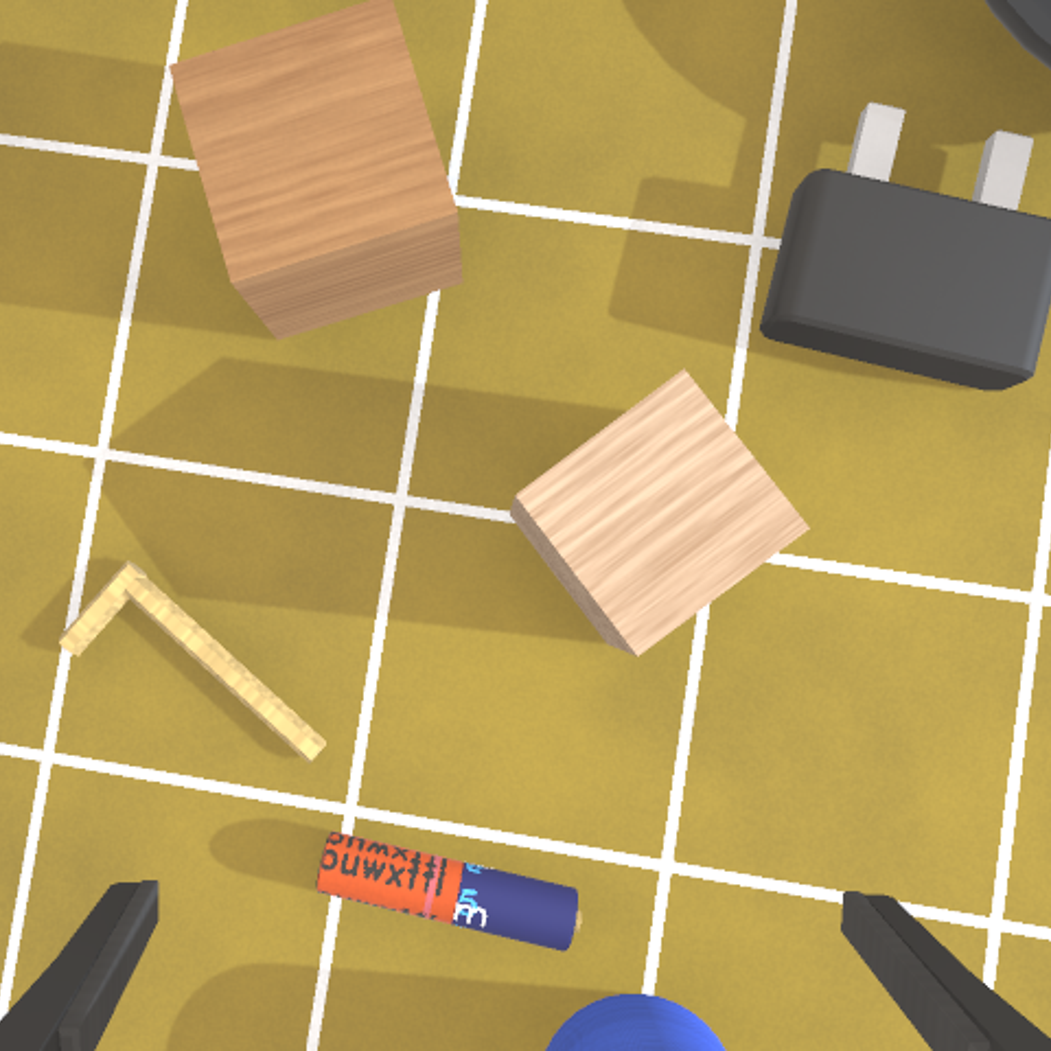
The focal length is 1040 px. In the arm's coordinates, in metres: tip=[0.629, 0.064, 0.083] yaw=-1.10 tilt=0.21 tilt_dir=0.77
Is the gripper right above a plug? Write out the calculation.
Plug: pixel (916, 266)
Spot straight below the gripper: (494, 795)
Offset right in the image ≈ 0.069 m
Offset up in the image ≈ 0.092 m
Image right, in the arm's axes = (cos(yaw), sin(yaw)) = (cos(-1.10), sin(-1.10)) = (0.454, -0.891)
Image up, in the arm's axes = (-sin(yaw), cos(yaw)) = (0.891, 0.454)
Move = offset right × image right + offset up × image up = 0.069 × (0.454, -0.891) + 0.092 × (0.891, 0.454) = (0.113, -0.020) m
New position = tip + move = (0.629, 0.064) + (0.113, -0.020) = (0.742, 0.044) m
Length of the move = √(0.113² + (-0.020)²) = 0.115 m
Lined up (within 0.02 m)? 0.115 ≥ 0.02, so no
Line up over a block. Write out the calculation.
Block: pixel (655, 515)
Spot straight below the gripper: (494, 795)
Offset right in the image ≈ 0.022 m
Offset up in the image ≈ 0.048 m
Image right, in the arm's axes = (cos(yaw), sin(yaw)) = (cos(-1.10), sin(-1.10)) = (0.454, -0.891)
Image up, in the arm's axes = (-sin(yaw), cos(yaw)) = (0.891, 0.454)
Move = offset right × image right + offset up × image up = 0.022 × (0.454, -0.891) + 0.048 × (0.891, 0.454) = (0.053, 0.002) m
New position = tip + move = (0.629, 0.064) + (0.053, 0.002) = (0.682, 0.066) m
Length of the move = √(0.053² + 0.002²) = 0.053 m
Lined up already (within 0.02 m)? 0.053 ≥ 0.02, so no
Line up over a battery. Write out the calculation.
Battery: pixel (449, 892)
Spot straight below the gripper: (494, 795)
Offset right in the image ≈ -0.007 m
Offset up in the image ≈ -0.014 m
Image right, in the arm's axes = (cos(yaw), sin(yaw)) = (cos(-1.10), sin(-1.10)) = (0.454, -0.891)
Image up, in the arm's axes = (-sin(yaw), cos(yaw)) = (0.891, 0.454)
Move = offset right × image right + offset up × image up = -0.007 × (0.454, -0.891) + (-0.014) × (0.891, 0.454) = (-0.016, 0.000) m
New position = tip + move = (0.629, 0.064) + (-0.016, 0.000) = (0.613, 0.064) m
Length of the move = √((-0.016)² + 0.000²) = 0.016 m
Lined up already (within 0.02 m)? 0.016 < 0.02, so yes
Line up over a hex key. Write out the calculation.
Hex key: pixel (195, 647)
Spot straight below the gripper: (494, 795)
Offset right in the image ≈ -0.053 m
Offset up in the image ≈ 0.026 m
Image right, in the arm's axes = (cos(yaw), sin(yaw)) = (cos(-1.10), sin(-1.10)) = (0.454, -0.891)
Image up, in the arm's axes = (-sin(yaw), cos(yaw)) = (0.891, 0.454)
Move = offset right × image right + offset up × image up = -0.053 × (0.454, -0.891) + 0.026 × (0.891, 0.454) = (-0.001, 0.059) m
New position = tip + move = (0.629, 0.064) + (-0.001, 0.059) = (0.628, 0.123) m
Length of the move = √((-0.001)² + 0.059²) = 0.059 m
Lined up already (within 0.02 m)? 0.059 ≥ 0.02, so no
